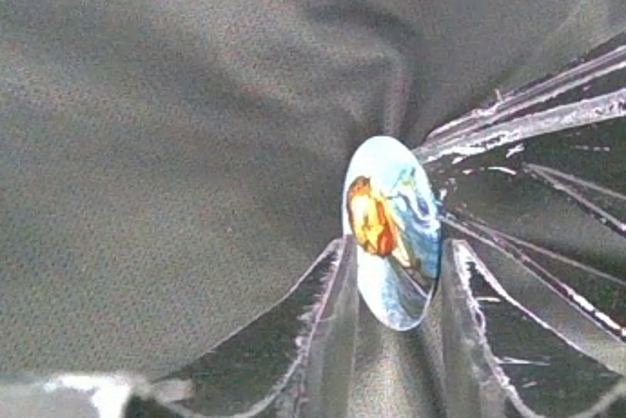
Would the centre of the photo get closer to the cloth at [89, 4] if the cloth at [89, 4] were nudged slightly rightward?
yes
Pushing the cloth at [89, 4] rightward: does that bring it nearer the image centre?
yes
